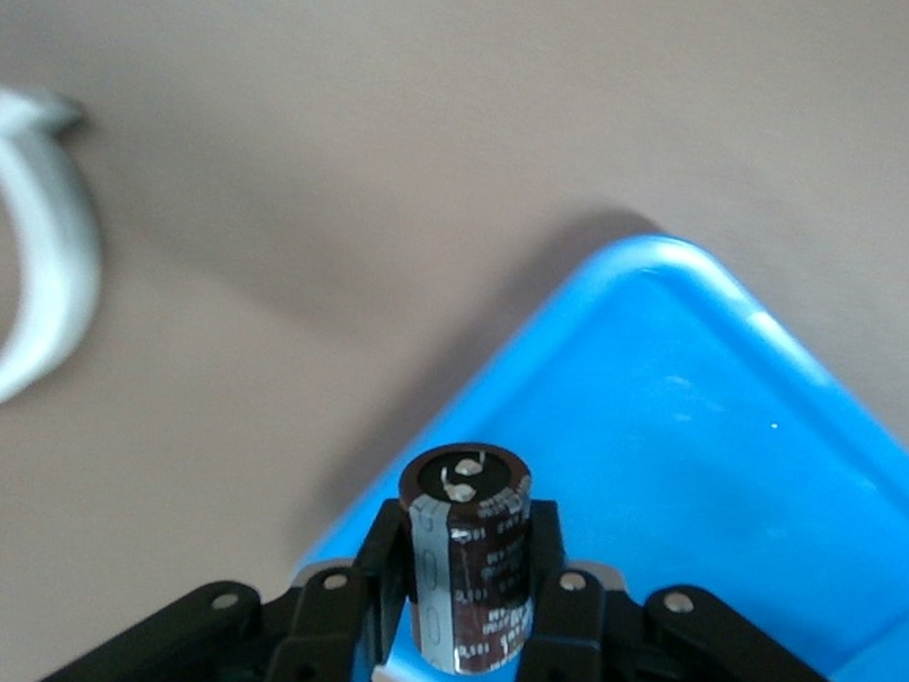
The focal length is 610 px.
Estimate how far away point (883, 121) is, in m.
0.263
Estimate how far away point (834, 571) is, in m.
0.341
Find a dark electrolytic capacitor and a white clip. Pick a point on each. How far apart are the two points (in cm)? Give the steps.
Dark electrolytic capacitor: pixel (464, 491), depth ≈ 13.8 cm
White clip: pixel (43, 193), depth ≈ 24.3 cm
Difference across the image ≈ 20.0 cm
Depth difference = 24.3 - 13.8 = 10.5 cm
Distance = sqrt(difference across the image^2 + depth difference^2) = sqrt(20.0^2 + 10.5^2) = 22.6 cm
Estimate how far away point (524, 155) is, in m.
0.261
